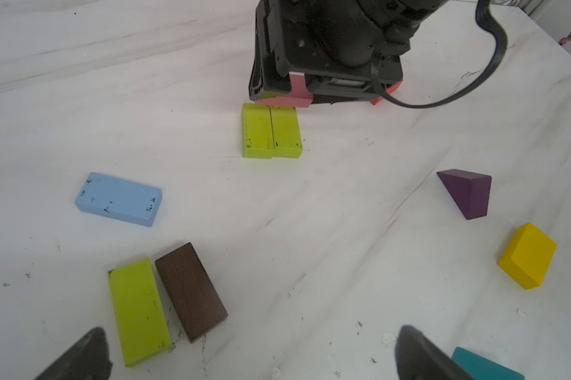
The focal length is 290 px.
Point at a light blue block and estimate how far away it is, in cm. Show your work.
Pixel: (116, 198)
Opposite edges: (81, 190), (157, 208)
Span in pixels = √((157 - 81)² + (208 - 190)²) = 78 px
Physical span ≈ 6.3 cm
Depth = focal length × physical span / span in pixels = 290 × 6.3 / 78 = 23.4 cm
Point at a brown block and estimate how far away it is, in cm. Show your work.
Pixel: (201, 311)
Opposite edges: (170, 252), (210, 330)
Span in pixels = √((210 - 170)² + (330 - 252)²) = 88 px
Physical span ≈ 6.0 cm
Depth = focal length × physical span / span in pixels = 290 × 6.0 / 88 = 19.8 cm
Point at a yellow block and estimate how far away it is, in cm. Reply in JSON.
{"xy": [526, 260], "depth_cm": 27.6}
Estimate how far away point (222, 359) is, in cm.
20.6
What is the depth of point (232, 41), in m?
0.401
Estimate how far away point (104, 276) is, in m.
0.222
